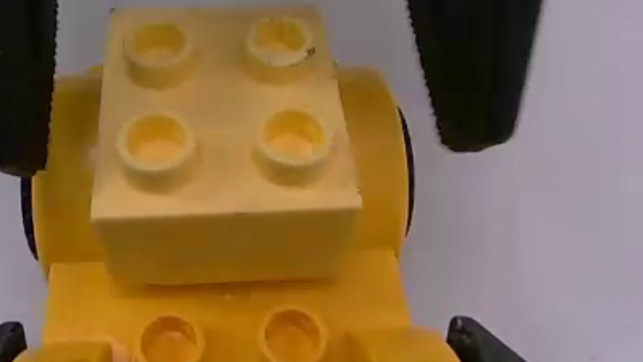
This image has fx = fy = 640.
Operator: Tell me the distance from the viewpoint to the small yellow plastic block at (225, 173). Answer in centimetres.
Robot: 7.8 centimetres
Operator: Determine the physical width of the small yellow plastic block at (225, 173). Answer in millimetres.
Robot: 32 millimetres
